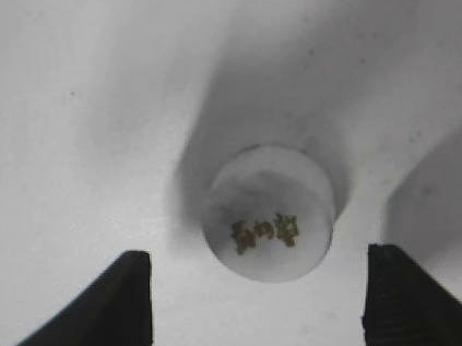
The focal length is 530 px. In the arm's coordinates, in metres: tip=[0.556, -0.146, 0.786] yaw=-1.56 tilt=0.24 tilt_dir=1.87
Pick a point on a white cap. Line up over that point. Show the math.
White cap: pixel (269, 214)
Going straight down, the gripper lands at: (266, 268)
Offset right in the picture: about 0.002 m
Offset up in the picture: about 0.022 m
Picture right, in the arm's axes = (cos(yaw), sin(yaw)) = (cos(-1.56), sin(-1.56)) = (0.011, -1.000)
Picture up, in the arm's axes = (-sin(yaw), cos(yaw)) = (1.000, 0.011)
Move = offset right * picture right + offset up * picture up = 0.002 * (0.011, -1.000) + 0.022 * (1.000, 0.011) = (0.022, -0.002) m
New position = tip + move = (0.556, -0.146) + (0.022, -0.002) = (0.578, -0.148) m
Distance to move = sqrt(0.022^2 + (-0.002)^2) = 0.022 m
Lined up already (within 0.02 m)? 0.022 >= 0.02, so no
